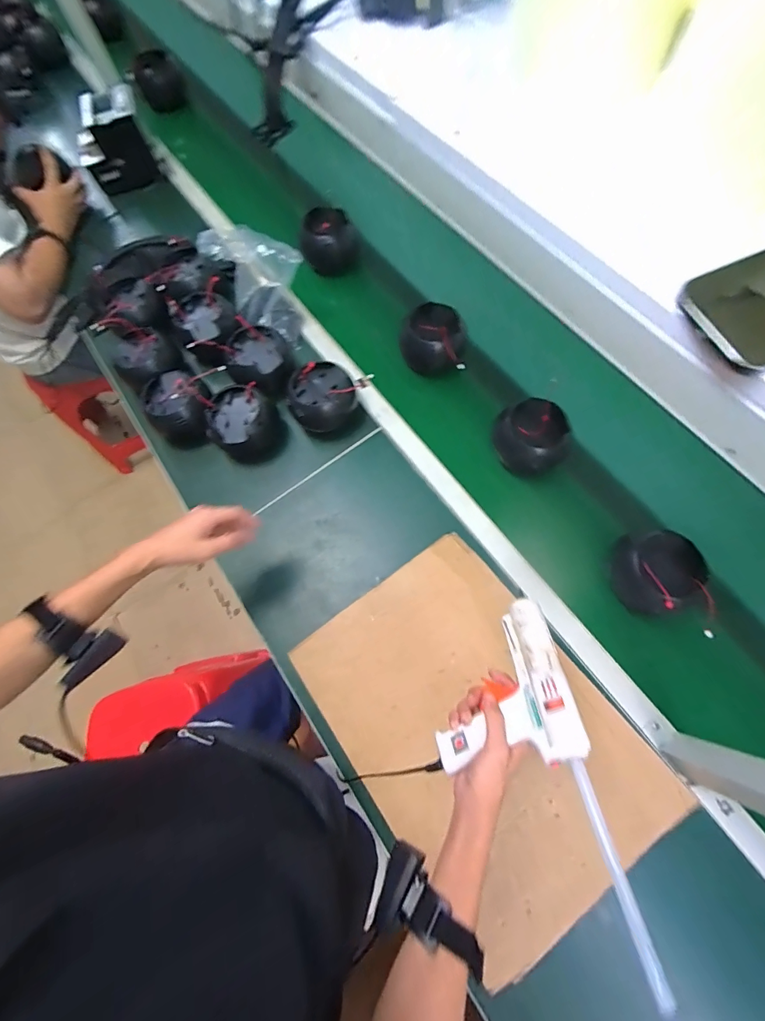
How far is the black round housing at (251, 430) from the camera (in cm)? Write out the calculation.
Opposite edges: (207, 427), (286, 427)
Actual size ~ 15.3 cm
Apparent size = 286 - 207 = 79 px
Focal length ~ 410 px
Depth = focal length * actual size / apparent size = 410 * 15.3 / 79 = 79.4 cm
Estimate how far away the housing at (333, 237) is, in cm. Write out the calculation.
Opposite edges: (330, 206), (330, 278)
Actual size ~ 16.6 cm
Apparent size = 278 - 206 = 72 px
Depth = focal length * actual size / apparent size = 410 * 16.6 / 72 = 94.5 cm
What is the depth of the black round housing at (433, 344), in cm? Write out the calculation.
Opposite edges: (432, 301), (432, 378)
Actual size ~ 15.2 cm
Apparent size = 378 - 301 = 77 px
Depth = focal length * actual size / apparent size = 410 * 15.2 / 77 = 80.9 cm
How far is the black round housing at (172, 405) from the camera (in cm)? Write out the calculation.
Opposite edges: (177, 370), (178, 448)
Actual size ~ 15.2 cm
Apparent size = sqrt((178 - 177)**2 + (448 - 370)**2) = 78 px
Depth = focal length * actual size / apparent size = 410 * 15.2 / 78 = 79.9 cm
